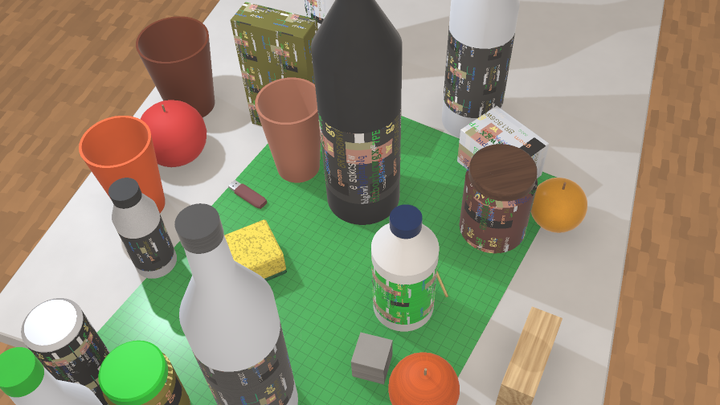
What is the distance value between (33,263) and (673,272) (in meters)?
1.348

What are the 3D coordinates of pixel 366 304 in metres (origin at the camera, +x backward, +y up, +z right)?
(-0.788, -0.111, 0.007)

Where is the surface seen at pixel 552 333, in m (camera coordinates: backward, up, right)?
(-0.705, -0.127, 0.187)

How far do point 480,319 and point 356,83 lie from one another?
285mm

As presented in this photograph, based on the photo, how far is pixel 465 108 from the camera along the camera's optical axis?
89.2 centimetres

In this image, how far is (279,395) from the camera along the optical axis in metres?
0.652

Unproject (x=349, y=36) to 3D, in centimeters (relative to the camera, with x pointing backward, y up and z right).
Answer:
(-65.7, 15.0, -1.0)

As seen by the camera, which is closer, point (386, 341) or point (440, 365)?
point (440, 365)

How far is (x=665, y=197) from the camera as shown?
1.768 metres

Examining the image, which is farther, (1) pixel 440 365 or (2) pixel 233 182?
(2) pixel 233 182

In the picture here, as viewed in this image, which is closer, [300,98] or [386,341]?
[386,341]

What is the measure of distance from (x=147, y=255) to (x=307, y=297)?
0.584 feet

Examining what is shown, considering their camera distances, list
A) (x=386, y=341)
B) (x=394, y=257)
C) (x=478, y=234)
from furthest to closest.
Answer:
1. (x=478, y=234)
2. (x=386, y=341)
3. (x=394, y=257)

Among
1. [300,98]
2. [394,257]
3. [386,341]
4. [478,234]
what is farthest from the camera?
[300,98]

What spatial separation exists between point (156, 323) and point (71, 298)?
0.106 m

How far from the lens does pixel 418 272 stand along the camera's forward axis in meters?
0.681

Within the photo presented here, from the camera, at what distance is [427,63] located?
1027 mm

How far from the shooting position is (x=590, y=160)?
2.972 feet

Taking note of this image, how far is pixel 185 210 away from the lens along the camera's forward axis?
1.615 ft

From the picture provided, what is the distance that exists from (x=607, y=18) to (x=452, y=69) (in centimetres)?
35.2

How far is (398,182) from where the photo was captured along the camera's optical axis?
2.770 ft

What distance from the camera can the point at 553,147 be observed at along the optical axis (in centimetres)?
92.1

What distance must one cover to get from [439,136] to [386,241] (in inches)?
11.65
